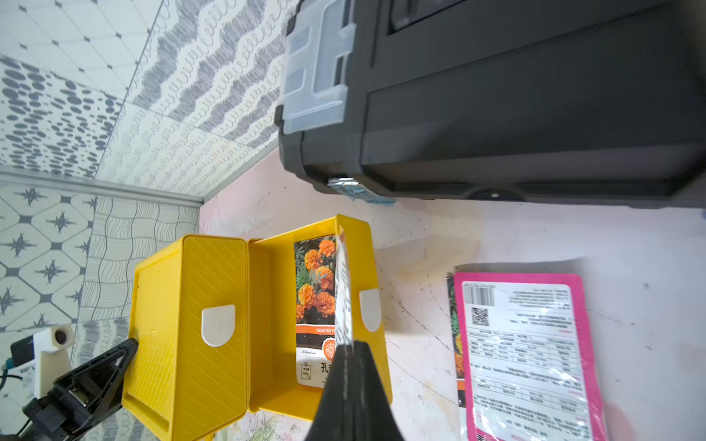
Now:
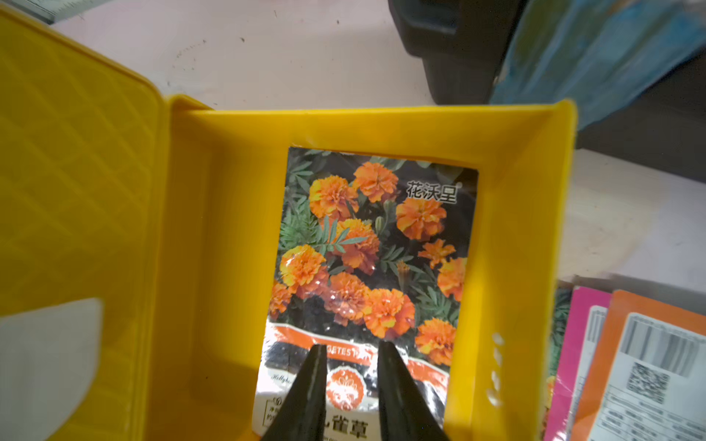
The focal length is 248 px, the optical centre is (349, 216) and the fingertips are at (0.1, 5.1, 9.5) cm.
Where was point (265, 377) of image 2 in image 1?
[299, 353]
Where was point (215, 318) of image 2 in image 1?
[276, 330]
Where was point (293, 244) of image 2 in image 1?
[301, 285]
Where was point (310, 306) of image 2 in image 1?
[312, 311]
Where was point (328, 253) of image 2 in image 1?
[314, 284]
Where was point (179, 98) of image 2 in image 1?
[251, 239]
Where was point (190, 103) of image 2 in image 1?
[255, 239]
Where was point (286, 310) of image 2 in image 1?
[303, 317]
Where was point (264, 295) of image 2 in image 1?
[294, 312]
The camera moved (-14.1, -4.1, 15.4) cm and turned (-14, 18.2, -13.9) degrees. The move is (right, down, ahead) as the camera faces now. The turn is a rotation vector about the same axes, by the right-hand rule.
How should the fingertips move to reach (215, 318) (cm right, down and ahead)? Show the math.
In image 1: (276, 330)
Lens distortion: small, but non-square pixels can throw off triangulation
Depth by eye: about 17.4 cm
Right of the camera: about -9.4 cm
Down from the camera: about 6.7 cm
From the fingertips = (right, down, depth) - fingertips = (-9.4, 6.7, 17.4) - (0.1, 5.1, 9.5) = (-9.5, 1.6, 7.9) cm
Between the fingers? no
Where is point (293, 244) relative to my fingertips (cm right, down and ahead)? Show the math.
In image 1: (301, 285)
Lens distortion: small
Without the rotation = (301, 285) rotated by (14, -18.2, 13.9) degrees = (204, 203)
Parallax in x = 204 - 293 = -89 px
Pixels from centre = 204 - 349 = -145 px
Depth = (focal length * move right - pixels from centre * move ahead) / parallax = (248 * (-14.1) - (-145) * 15.4) / (-89) = (-3496.8 - (-2233)) / (-89) = -1263.8 / (-89) = 14.2 cm
Right of the camera = (x - centre x) * depth / focal length = (293 - 349) * 14.2 / 248 = -3.2 cm
Down from the camera = (y - centre y) * depth / focal length = (244 - 216) * 14.2 / 248 = 1.6 cm
From the fingertips = (right, down, depth) - fingertips = (-3.2, 1.6, 14.2) - (0.1, 5.1, 9.5) = (-3.3, -3.5, 4.7) cm
Between the fingers? no
